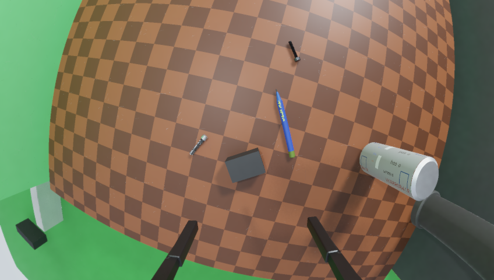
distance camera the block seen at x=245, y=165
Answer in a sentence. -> Its depth is about 267 millimetres.
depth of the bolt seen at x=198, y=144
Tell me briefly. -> Approximately 287 millimetres.
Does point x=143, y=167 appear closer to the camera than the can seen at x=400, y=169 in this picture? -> Nope
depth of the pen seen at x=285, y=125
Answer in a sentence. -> The pen seen at x=285, y=125 sits about 280 millimetres away.
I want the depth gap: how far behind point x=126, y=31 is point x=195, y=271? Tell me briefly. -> About 1016 millimetres further away.
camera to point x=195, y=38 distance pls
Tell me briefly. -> Estimated at 274 millimetres.
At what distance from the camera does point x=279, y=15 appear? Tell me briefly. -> Looks like 267 millimetres.
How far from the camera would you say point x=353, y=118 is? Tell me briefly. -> Approximately 284 millimetres.
